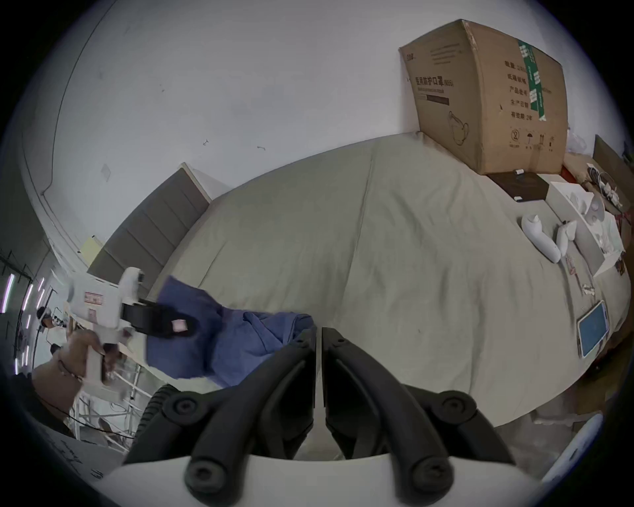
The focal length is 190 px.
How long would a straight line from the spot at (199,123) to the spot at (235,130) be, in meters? Roughly 0.271 meters.
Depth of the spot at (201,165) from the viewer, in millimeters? Roughly 1065 millimeters from the viewpoint.
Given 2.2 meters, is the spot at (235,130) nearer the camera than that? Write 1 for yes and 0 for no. 1
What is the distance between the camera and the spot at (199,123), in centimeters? Looks like 84.0 centimeters.
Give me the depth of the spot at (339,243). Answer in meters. I'd estimate 0.421 meters.
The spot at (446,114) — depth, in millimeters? Approximately 461 millimeters.
